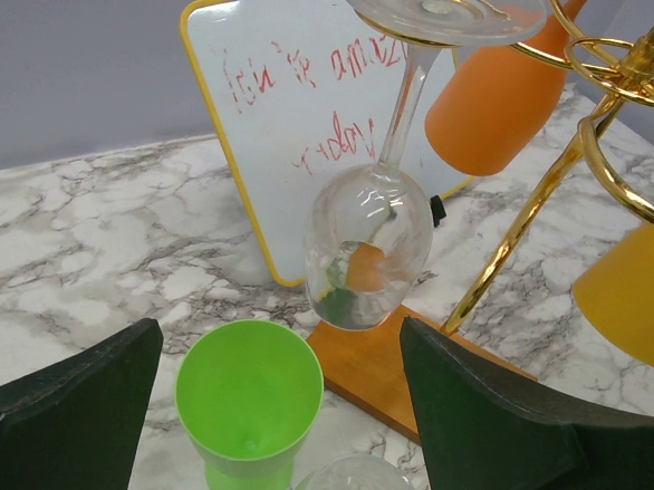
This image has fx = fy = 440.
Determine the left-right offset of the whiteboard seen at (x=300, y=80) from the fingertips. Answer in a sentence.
For the fingers to line up with the whiteboard, the hand should shift 0.007 m to the right.
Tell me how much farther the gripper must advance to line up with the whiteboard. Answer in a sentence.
Depth-wise, along the approach, the whiteboard lies in front of the fingers by 0.349 m.
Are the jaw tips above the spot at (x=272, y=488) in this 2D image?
Yes.
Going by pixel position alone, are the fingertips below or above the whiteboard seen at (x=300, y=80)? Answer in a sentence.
In the photo, the fingertips are below the whiteboard seen at (x=300, y=80).
